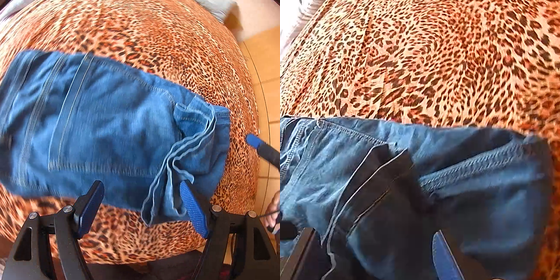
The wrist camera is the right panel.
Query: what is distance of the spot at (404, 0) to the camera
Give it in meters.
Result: 0.419 m
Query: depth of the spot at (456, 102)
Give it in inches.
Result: 10.9 in
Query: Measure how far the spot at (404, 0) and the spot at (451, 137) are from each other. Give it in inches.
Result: 12.3 in
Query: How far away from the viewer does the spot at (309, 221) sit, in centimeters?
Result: 23.3 cm
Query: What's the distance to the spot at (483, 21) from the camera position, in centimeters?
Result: 31.3 cm
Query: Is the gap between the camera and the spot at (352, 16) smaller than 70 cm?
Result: Yes
